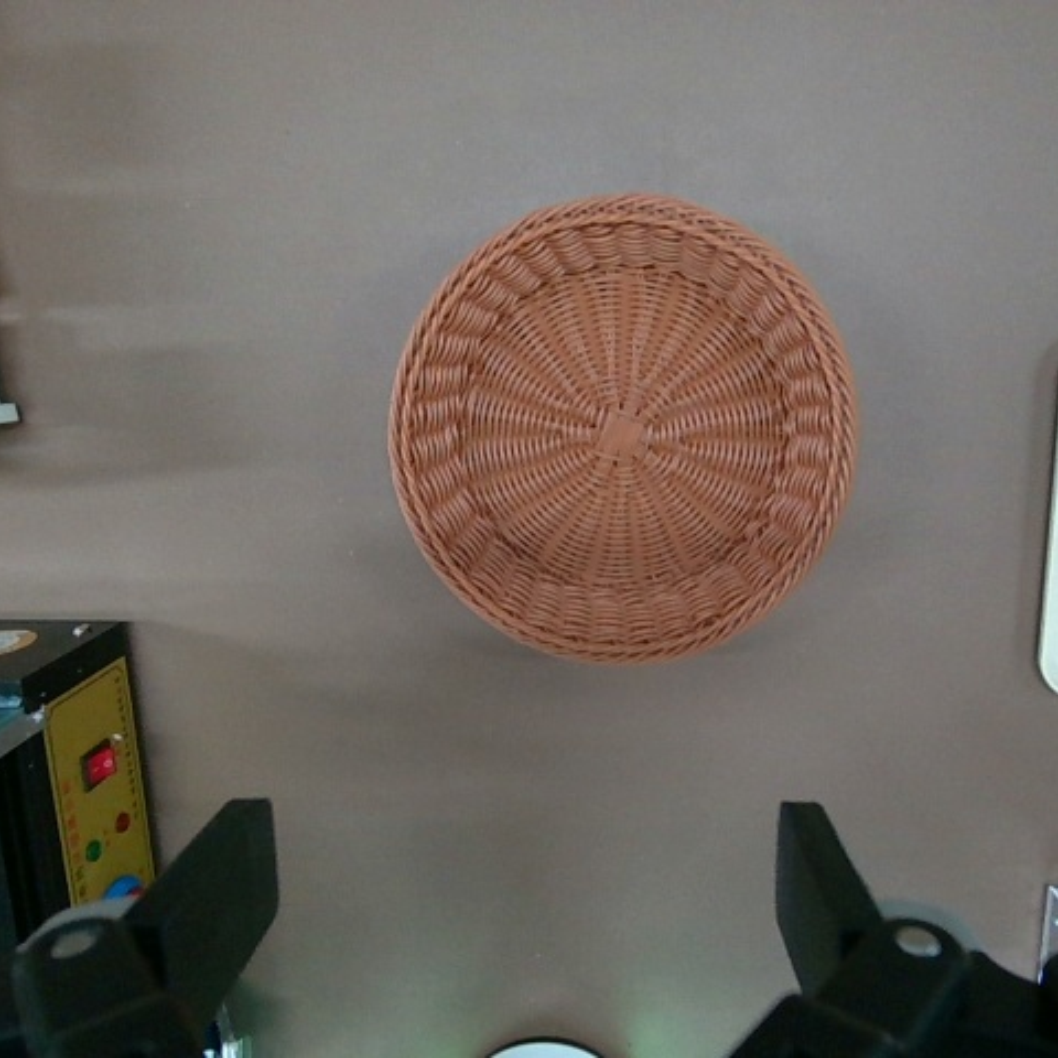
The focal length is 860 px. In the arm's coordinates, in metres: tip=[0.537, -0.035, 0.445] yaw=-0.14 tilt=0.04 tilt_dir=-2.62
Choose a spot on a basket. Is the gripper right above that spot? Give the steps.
Basket: pixel (622, 428)
Spot straight below the gripper: (594, 498)
Gap right in the image ≈ 0.019 m
Gap up in the image ≈ 0.047 m
Image right, in the arm's axes = (cos(yaw), sin(yaw)) = (cos(-0.14), sin(-0.14)) = (0.990, -0.140)
Image up, in the arm's axes = (-sin(yaw), cos(yaw)) = (0.140, 0.990)
Move = gap right × image right + gap up × image up = 0.019 × (0.990, -0.140) + 0.047 × (0.140, 0.990) = (0.025, 0.044) m
Goal = tip + move = (0.537, -0.035) + (0.025, 0.044) = (0.562, 0.009) m
Distance to move = √(0.025² + 0.044²) = 0.051 m
Lined up (within 0.02 m)? 0.051 ≥ 0.02, so no
